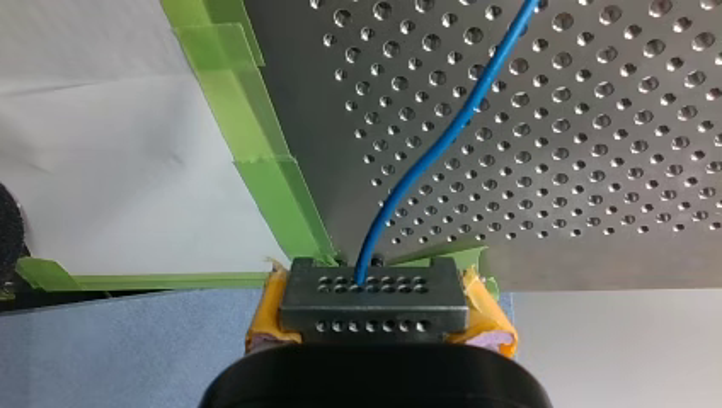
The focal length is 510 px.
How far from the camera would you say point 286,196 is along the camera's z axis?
14.12 inches

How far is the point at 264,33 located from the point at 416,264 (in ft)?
0.673

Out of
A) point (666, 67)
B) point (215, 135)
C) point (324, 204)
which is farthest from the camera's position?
point (324, 204)

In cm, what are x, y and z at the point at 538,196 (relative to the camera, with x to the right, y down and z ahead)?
(11.0, -1.4, 32.2)

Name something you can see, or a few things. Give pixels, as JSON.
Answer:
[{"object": "blue cable", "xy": [443, 143]}]

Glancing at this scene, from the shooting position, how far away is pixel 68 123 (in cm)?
34.4

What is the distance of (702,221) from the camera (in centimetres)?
31.6

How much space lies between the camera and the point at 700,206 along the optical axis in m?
0.307

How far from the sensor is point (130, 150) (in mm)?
353

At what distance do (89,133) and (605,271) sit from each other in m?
0.370

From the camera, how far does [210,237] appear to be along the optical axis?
41.5 cm

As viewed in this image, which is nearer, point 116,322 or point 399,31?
point 399,31

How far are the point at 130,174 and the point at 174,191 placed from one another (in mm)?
32

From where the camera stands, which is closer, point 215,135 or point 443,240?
point 215,135

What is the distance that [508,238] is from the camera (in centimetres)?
35.7

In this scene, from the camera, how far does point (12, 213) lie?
434 millimetres

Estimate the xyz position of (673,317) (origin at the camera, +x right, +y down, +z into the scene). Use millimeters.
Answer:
(424, 135, 703)

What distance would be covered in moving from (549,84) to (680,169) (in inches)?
3.87
